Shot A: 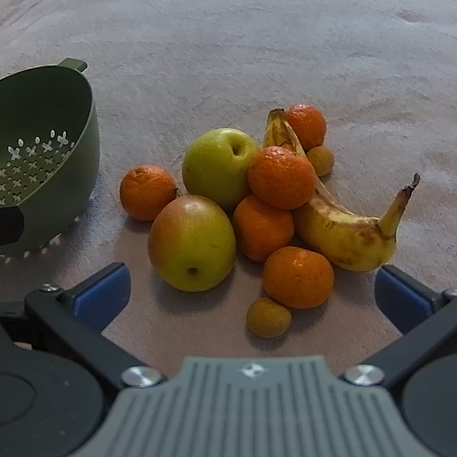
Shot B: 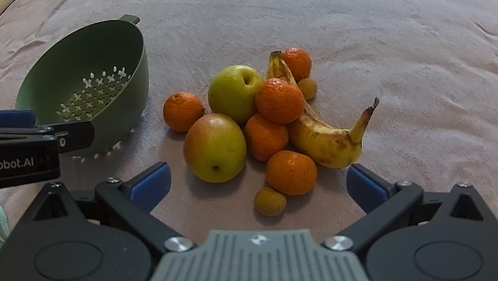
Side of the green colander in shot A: left.
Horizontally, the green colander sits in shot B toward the left.
